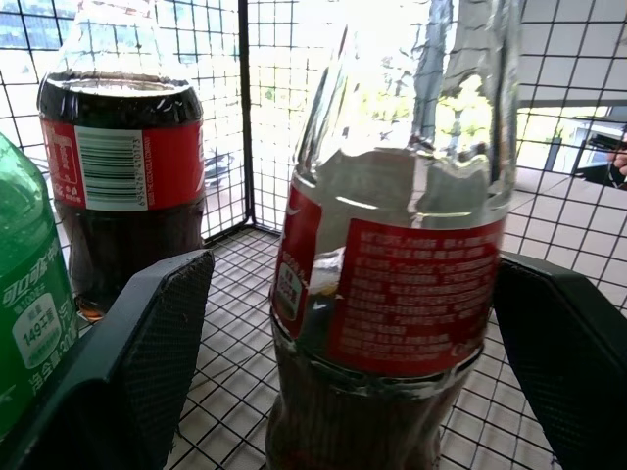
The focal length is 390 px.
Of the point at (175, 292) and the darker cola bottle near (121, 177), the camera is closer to the point at (175, 292).
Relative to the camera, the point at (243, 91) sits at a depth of twenty-seven centimetres.
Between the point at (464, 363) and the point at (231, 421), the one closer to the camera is the point at (464, 363).
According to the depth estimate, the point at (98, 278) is sixteen centimetres from the camera.
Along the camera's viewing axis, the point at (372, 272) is seven centimetres out.
